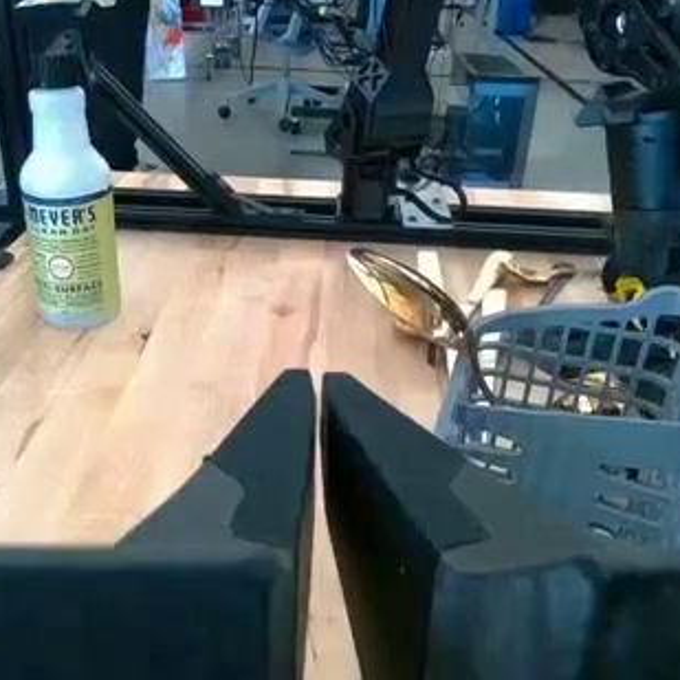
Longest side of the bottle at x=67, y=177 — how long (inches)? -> about 8.3in
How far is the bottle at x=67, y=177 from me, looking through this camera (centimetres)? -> about 51.9cm
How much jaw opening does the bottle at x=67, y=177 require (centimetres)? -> about 6.5cm
